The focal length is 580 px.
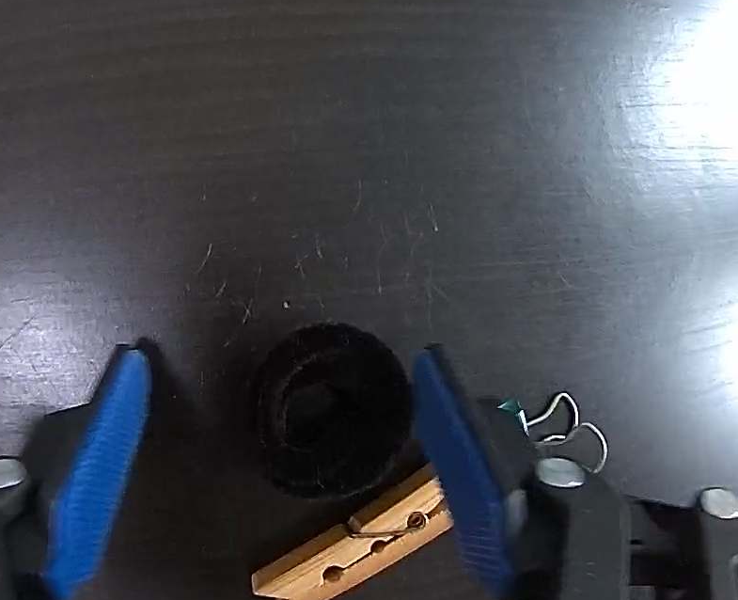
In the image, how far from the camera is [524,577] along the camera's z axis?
72mm

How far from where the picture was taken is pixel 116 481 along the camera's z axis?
0.09m

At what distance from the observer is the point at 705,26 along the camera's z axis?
0.17 meters

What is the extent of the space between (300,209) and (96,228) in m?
0.05

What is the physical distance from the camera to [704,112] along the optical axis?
0.17 metres

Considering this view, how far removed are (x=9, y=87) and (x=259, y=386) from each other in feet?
0.30

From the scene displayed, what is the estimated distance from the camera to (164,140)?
0.399 feet

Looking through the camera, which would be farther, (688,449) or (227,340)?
(688,449)

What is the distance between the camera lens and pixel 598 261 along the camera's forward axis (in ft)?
0.50

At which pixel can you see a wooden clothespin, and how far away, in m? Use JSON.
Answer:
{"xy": [354, 545], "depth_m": 0.121}

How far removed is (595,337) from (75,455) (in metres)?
0.13

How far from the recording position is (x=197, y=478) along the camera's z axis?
123mm

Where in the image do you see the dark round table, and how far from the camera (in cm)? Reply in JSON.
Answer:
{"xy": [235, 33], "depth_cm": 12.6}

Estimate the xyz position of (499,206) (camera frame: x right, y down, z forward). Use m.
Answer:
(0.034, -0.023, 0.144)

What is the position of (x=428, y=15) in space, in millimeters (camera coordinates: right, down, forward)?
(18, -74, 140)

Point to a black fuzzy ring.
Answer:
[329, 423]

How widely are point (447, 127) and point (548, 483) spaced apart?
92 millimetres

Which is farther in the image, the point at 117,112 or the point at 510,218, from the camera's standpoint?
the point at 510,218

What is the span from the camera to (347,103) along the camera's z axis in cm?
13.3
